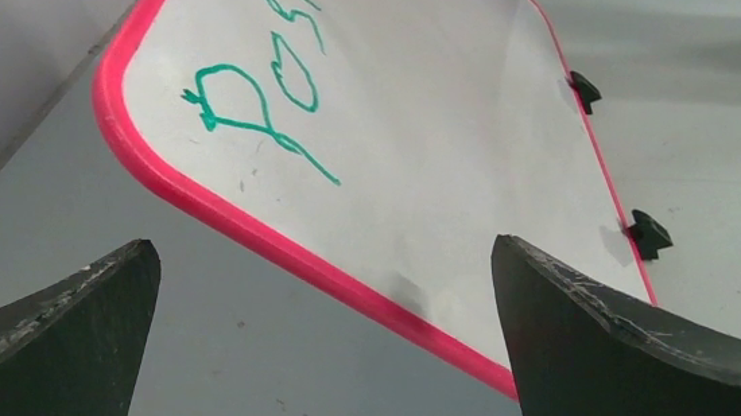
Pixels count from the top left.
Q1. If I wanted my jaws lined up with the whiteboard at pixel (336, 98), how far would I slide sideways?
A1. 0.4 centimeters right

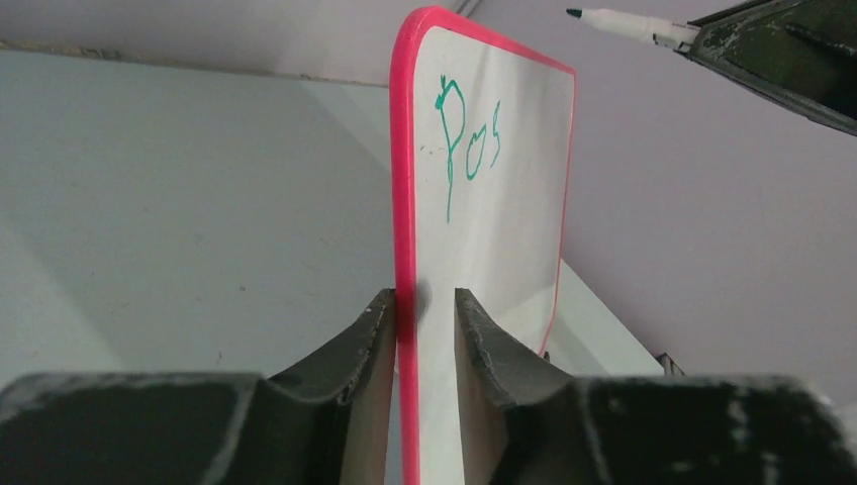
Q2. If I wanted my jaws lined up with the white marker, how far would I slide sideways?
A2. 11.0 centimeters right

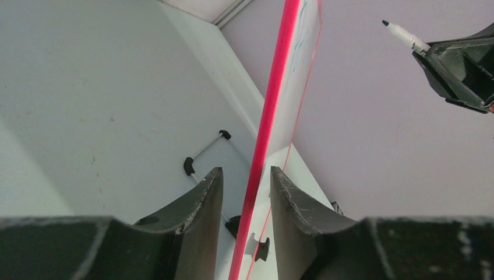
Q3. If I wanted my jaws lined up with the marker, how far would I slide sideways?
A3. 16.2 centimeters right

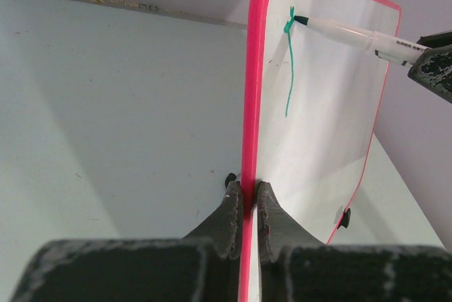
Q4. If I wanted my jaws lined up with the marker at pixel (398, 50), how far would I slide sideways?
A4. 6.5 centimeters right

